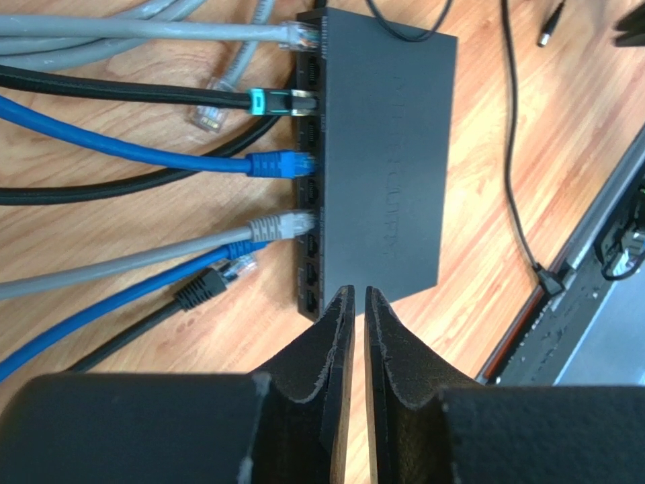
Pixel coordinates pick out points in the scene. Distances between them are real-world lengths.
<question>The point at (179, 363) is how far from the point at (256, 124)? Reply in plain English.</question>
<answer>The point at (256, 124) and the point at (179, 363) sit about 127 millimetres from each other.</answer>
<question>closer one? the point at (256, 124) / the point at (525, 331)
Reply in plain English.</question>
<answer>In the comparison between the point at (256, 124) and the point at (525, 331), the closer to the camera is the point at (256, 124).</answer>
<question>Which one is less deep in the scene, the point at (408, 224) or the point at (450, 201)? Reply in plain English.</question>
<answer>When the point at (408, 224) and the point at (450, 201) are compared by distance to the camera, the closer is the point at (408, 224).</answer>
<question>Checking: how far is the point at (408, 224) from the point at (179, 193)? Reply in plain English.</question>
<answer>The estimated distance from the point at (179, 193) to the point at (408, 224) is 131 millimetres.</answer>
